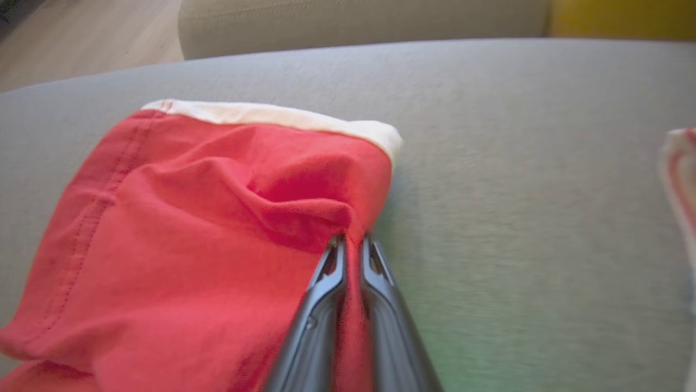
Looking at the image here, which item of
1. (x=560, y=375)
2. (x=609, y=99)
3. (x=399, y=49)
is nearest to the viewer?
(x=560, y=375)

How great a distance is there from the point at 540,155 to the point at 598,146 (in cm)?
3.4

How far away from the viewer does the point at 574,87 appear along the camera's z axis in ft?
0.58

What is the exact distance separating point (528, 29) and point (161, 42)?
1540 mm

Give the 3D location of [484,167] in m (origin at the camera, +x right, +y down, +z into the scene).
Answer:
(0.080, -0.030, 0.157)

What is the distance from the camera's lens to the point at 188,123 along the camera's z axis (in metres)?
0.17

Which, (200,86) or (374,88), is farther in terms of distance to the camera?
(200,86)

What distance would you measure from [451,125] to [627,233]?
0.363 ft

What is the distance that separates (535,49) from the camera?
202mm

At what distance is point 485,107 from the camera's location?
18.1cm

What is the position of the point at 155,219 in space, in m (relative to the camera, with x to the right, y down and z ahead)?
(-0.105, 0.001, 0.144)

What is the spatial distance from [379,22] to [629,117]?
1.073 feet

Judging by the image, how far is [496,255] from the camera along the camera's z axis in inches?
5.26

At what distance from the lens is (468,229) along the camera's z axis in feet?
0.47

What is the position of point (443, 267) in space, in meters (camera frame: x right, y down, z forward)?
(0.048, 0.025, 0.135)

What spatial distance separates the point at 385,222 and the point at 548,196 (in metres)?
0.09

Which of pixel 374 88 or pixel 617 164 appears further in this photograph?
pixel 374 88

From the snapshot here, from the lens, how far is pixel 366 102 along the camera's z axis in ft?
0.67

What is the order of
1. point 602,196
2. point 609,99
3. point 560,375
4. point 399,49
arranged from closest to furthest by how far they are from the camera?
point 560,375, point 602,196, point 609,99, point 399,49

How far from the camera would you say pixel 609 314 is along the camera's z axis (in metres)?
0.11

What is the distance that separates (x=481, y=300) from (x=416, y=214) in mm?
54

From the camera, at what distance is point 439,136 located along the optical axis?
17.5 cm
